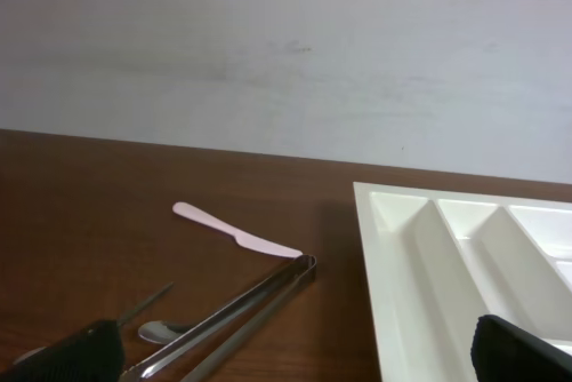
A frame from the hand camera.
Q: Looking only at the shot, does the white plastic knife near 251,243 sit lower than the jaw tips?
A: no
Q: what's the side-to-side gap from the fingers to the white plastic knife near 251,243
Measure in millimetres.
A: 54 millimetres left
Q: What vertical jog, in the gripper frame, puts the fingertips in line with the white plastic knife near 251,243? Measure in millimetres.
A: 144 millimetres down
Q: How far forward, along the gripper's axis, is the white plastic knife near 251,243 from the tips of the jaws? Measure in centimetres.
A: 28 centimetres
